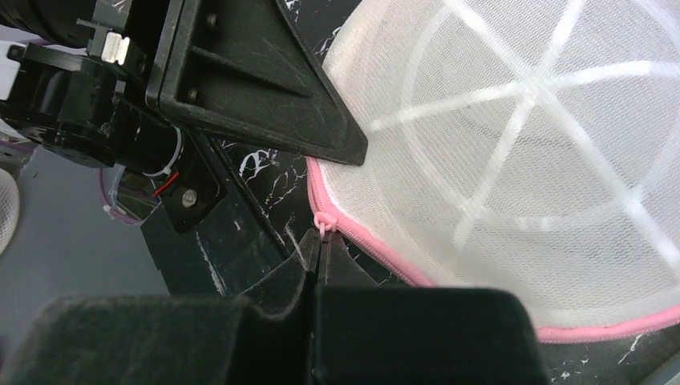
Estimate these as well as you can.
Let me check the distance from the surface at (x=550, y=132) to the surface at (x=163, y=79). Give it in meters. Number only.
0.135
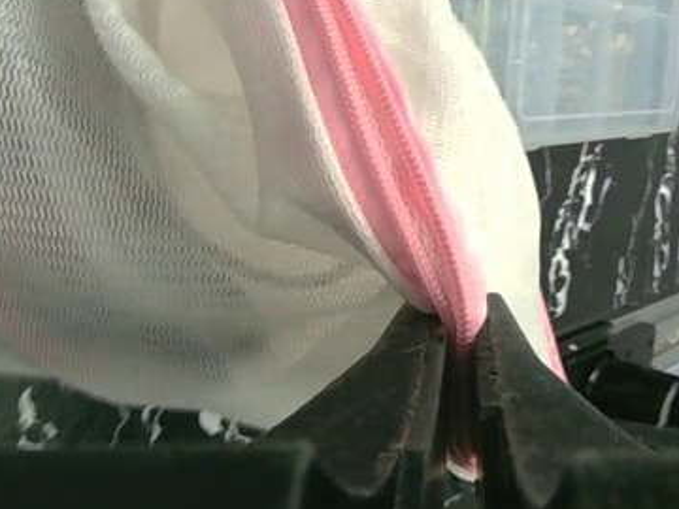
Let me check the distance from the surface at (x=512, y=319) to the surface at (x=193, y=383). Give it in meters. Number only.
0.074
